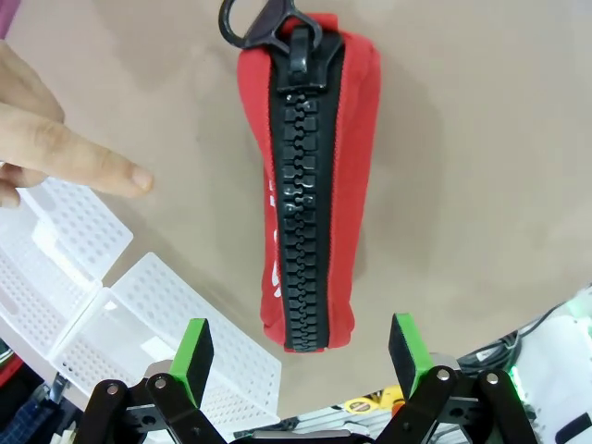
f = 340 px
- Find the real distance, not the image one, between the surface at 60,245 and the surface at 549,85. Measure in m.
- Roughly 0.508 meters.
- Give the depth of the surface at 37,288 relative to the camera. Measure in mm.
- It's roughly 399 millimeters from the lens.
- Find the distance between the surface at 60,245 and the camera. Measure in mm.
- Approximately 337 millimeters.
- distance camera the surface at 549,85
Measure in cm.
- Approximately 17.5 centimeters.
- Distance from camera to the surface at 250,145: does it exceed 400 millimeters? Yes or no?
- no
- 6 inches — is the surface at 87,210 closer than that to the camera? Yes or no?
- no
